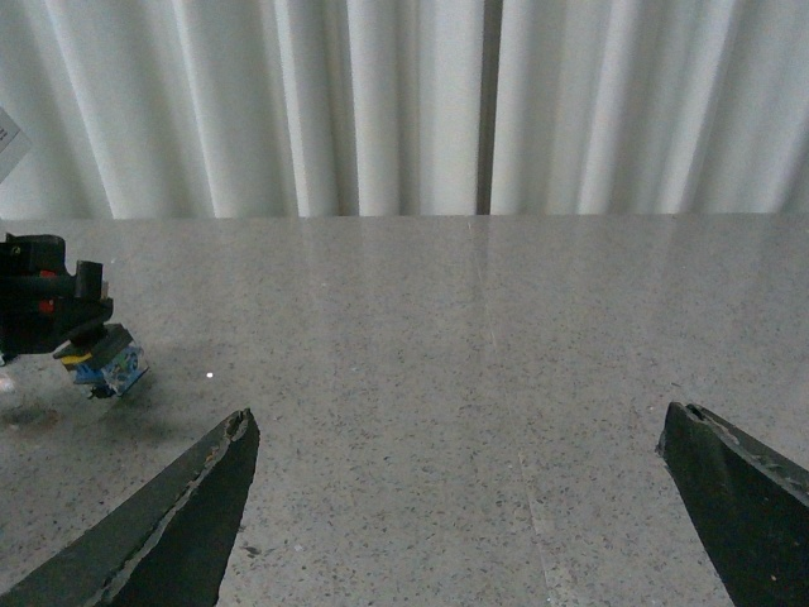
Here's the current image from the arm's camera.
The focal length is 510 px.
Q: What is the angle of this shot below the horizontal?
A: 30°
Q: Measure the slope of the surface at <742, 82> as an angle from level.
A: 89°
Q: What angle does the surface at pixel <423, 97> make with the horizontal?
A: 87°
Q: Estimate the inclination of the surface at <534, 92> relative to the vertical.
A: 1°
